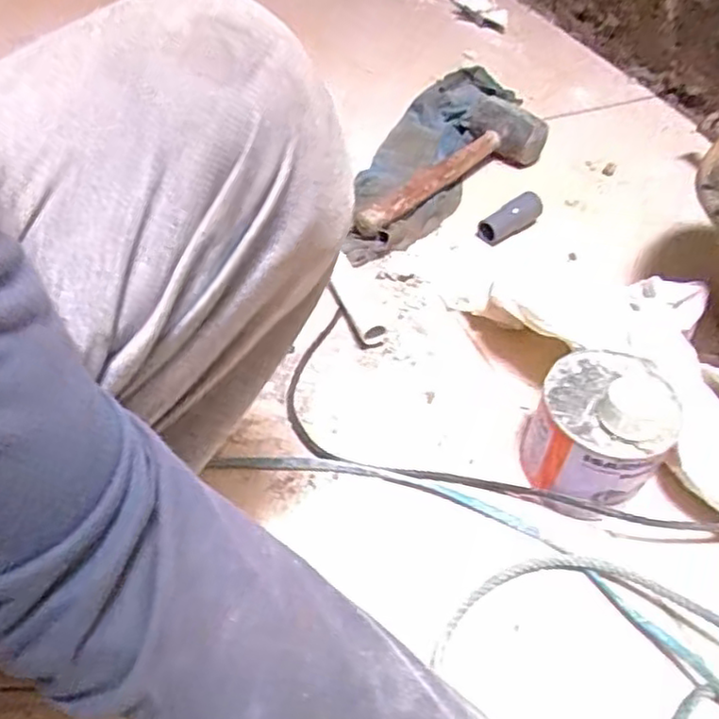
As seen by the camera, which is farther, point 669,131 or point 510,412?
point 669,131

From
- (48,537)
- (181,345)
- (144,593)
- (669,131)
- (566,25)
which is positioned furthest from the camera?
(566,25)

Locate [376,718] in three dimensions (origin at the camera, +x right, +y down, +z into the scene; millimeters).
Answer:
(6, 140, 266)

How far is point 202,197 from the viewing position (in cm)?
22.8

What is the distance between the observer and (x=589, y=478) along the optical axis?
501 millimetres

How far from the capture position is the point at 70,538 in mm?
215

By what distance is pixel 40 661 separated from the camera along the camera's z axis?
0.748 ft

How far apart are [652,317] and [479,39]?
0.81 metres

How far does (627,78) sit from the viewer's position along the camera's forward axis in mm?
1080

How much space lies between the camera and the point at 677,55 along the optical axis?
1015 mm

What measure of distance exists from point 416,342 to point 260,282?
1.335ft

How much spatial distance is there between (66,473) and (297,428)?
383 millimetres

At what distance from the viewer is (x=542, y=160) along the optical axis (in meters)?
0.87

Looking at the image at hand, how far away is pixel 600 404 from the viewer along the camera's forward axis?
19.65 inches

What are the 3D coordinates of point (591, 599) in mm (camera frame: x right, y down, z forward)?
(168, 175, 496)

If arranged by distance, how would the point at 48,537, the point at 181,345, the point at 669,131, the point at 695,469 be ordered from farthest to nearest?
the point at 669,131, the point at 695,469, the point at 181,345, the point at 48,537

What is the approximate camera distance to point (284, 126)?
232 millimetres

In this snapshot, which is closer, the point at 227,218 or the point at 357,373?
the point at 227,218

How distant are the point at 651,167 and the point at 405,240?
0.37m

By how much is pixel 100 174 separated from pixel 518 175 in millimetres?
716

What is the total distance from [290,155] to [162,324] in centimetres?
7.5

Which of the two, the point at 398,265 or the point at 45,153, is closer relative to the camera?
the point at 45,153

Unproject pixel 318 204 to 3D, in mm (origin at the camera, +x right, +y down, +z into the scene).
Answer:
(-16, -59, 260)
